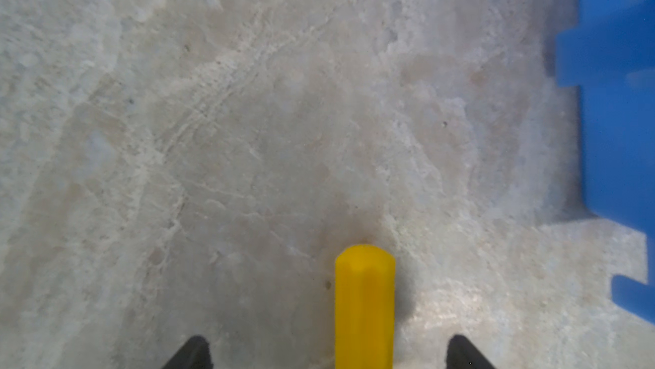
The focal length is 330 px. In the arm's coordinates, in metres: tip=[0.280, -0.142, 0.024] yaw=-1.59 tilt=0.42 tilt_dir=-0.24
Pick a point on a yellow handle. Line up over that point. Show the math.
Yellow handle: at (364, 265)
Where the gripper would land: (322, 321)
Gap right in the image ~ 0.012 m
Gap up in the image ~ 0.022 m
Image right, in the arm's axes = (cos(yaw), sin(yaw)) = (cos(-1.59), sin(-1.59)) = (-0.019, -1.000)
Image up, in the arm's axes = (-sin(yaw), cos(yaw)) = (1.000, -0.019)
Move = gap right * image right + gap up * image up = 0.012 * (-0.019, -1.000) + 0.022 * (1.000, -0.019) = (0.022, -0.012) m
New position = tip + move = (0.280, -0.142) + (0.022, -0.012) = (0.302, -0.154) m
Length of the move = sqrt(0.022**2 + (-0.012)**2) = 0.025 m
Lined up to begin with (within 0.02 m)? 0.025 >= 0.02, so no
